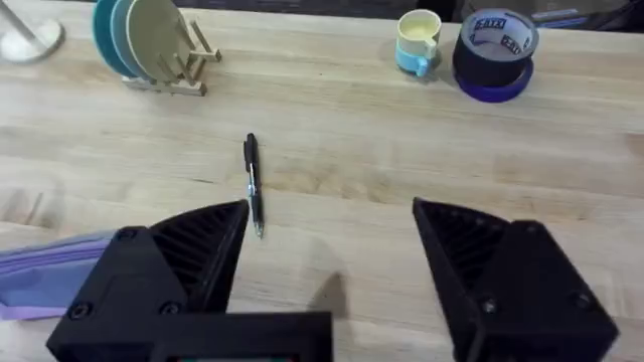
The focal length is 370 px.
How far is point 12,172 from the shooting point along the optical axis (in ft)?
1.668

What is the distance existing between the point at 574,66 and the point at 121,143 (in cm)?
64.7

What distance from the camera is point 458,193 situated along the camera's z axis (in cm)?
44.5

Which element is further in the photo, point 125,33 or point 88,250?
point 125,33

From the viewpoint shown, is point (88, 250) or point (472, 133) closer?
point (88, 250)

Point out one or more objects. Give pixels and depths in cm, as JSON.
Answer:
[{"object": "wooden dish rack", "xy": [165, 69], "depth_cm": 51.6}]

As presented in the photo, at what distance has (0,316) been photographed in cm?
41.0

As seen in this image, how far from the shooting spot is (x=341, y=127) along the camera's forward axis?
0.501m

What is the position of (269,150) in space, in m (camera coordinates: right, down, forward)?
(-0.077, -0.034, 0.493)

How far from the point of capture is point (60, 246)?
35.1cm

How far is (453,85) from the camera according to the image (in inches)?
20.41

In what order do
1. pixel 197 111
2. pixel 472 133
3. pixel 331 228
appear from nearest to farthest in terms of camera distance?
pixel 331 228 < pixel 472 133 < pixel 197 111

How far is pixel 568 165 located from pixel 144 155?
21.63 inches

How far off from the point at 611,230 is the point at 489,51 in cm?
27.4

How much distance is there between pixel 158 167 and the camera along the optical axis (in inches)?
19.45

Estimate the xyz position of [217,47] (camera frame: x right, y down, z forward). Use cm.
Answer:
(-17.1, -20.2, 58.1)

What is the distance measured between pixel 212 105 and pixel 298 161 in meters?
0.162

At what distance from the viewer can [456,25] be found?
1.870 ft
